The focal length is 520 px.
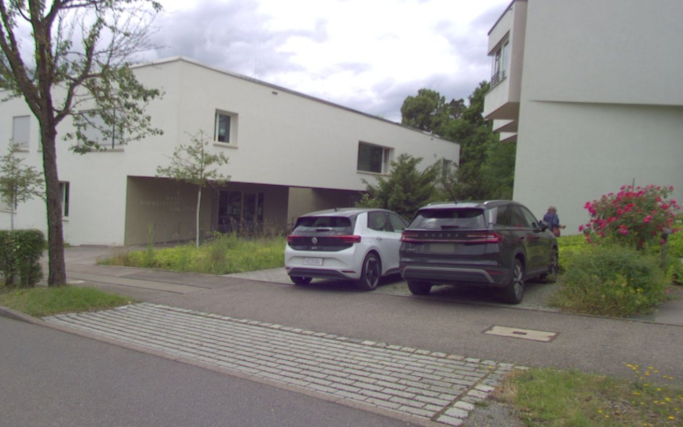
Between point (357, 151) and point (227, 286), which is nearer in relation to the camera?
point (227, 286)

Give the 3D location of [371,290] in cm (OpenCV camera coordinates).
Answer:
(52, 138, 964)

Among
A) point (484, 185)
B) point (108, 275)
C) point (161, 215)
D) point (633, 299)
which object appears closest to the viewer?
point (633, 299)

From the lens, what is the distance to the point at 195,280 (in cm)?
1170

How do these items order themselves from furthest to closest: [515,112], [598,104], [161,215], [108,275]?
[161,215] > [515,112] > [598,104] > [108,275]

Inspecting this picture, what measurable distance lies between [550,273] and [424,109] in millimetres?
54528

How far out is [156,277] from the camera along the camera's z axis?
12.2 meters

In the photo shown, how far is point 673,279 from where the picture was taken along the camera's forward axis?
8762mm

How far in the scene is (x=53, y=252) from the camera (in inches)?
329

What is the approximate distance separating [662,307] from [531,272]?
1903 mm

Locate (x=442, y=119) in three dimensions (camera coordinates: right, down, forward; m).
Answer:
(11.56, -10.73, 62.05)

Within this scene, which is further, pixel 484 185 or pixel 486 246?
pixel 484 185

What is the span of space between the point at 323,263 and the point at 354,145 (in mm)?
22262

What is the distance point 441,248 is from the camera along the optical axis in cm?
846

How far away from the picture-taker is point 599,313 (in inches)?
311

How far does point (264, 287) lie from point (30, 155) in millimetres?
21985

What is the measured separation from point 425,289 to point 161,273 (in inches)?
273

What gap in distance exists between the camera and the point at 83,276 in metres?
12.7

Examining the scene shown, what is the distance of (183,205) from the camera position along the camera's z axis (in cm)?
2445

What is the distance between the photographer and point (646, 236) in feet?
33.5

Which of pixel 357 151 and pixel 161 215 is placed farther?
pixel 357 151

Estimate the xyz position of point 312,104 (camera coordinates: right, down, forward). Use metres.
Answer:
(-1.57, -5.61, 27.39)

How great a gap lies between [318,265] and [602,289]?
14.8 ft
